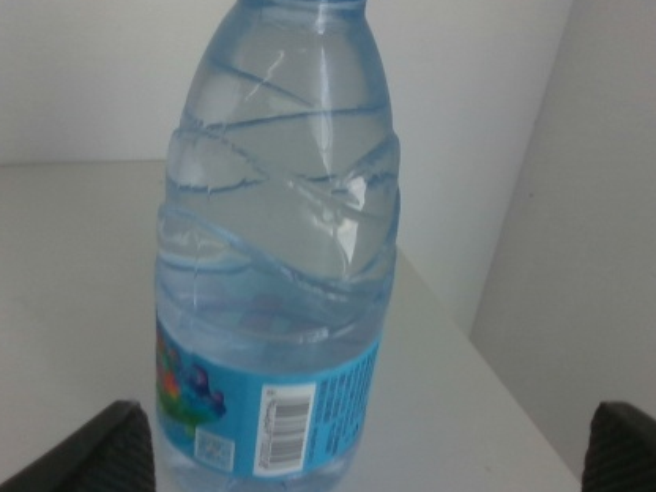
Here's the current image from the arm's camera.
- From this vantage point, how far off is point (x=374, y=341) (m)? No need to be exact. Leave out the unit.
= 0.20
- Roughly how far is point (x=60, y=63) from point (x=350, y=331) in the actual scene (m)? No need to be exact. Leave out the unit.
= 0.24
- For point (x=52, y=224) and point (x=481, y=382), whose distance to the camera is larger?
= point (x=52, y=224)
- Not the pixel distance, the real one: how far is point (x=267, y=398) from point (x=360, y=366) (m)? No need to be exact. Leave out the unit.
= 0.03
- What's the distance to point (x=267, y=398) from the camera position (m)? No need to be exact. Leave out the unit.
= 0.19
- Estimate the real-world distance between point (x=374, y=341) and point (x=481, y=382). [m] No need to be exact. Leave out the unit.
= 0.11
